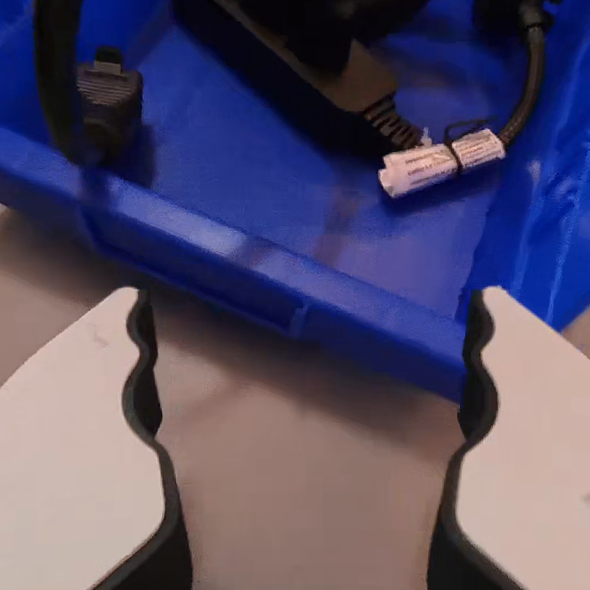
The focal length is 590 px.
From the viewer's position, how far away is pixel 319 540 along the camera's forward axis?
0.20m

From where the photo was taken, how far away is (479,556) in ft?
0.22

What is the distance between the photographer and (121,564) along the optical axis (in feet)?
0.22

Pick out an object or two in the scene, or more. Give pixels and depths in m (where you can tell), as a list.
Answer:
- loose cord connector [106, 96]
- black power strip [274, 44]: 0.262 m
- blue bin [261, 255]: 0.183 m

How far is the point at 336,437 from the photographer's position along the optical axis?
21.2 cm

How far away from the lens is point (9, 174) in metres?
0.19

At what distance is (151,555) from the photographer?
68 millimetres

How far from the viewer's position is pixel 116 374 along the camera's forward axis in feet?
0.32

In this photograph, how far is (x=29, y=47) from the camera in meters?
0.22
